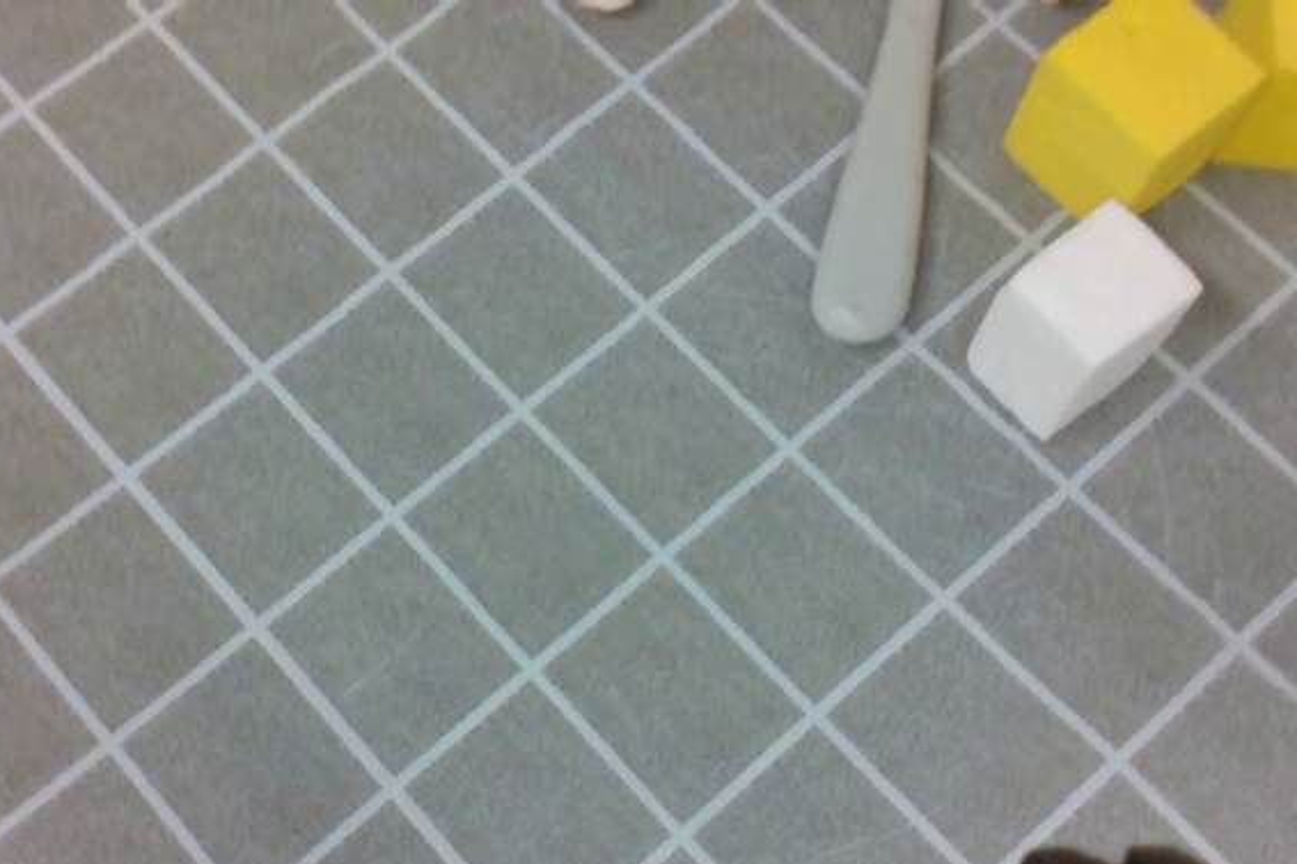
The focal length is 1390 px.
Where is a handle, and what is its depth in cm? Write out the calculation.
Position in the image: (871, 241)
Opposite edges: (849, 162), (923, 178)
Apparent size = √((923 − 849)² + (178 − 162)²) = 76 px
Actual size ≈ 1.7 cm
Depth = focal length × actual size ÷ apparent size = 1390 × 1.7 ÷ 76 = 31.1 cm
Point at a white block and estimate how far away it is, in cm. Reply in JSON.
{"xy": [1091, 308], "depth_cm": 28.4}
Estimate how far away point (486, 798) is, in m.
0.295
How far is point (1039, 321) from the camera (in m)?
0.287
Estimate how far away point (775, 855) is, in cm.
29.0
